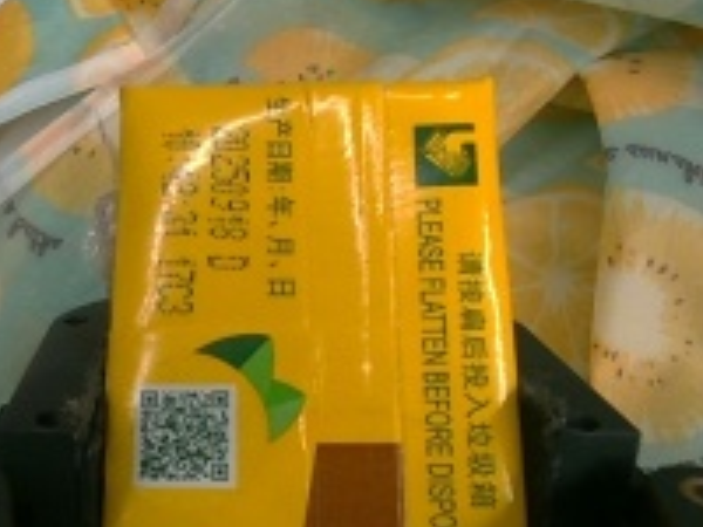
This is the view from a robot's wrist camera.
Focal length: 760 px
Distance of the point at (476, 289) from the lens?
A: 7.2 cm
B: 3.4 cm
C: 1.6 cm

A

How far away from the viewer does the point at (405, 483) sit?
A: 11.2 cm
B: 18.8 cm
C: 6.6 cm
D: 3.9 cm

C

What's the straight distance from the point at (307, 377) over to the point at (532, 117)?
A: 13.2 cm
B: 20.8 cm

A

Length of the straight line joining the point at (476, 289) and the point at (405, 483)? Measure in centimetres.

1.9 cm

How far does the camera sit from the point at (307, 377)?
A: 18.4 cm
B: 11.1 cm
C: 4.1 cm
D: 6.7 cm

D

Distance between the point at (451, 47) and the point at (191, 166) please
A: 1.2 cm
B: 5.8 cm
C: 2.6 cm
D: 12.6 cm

D

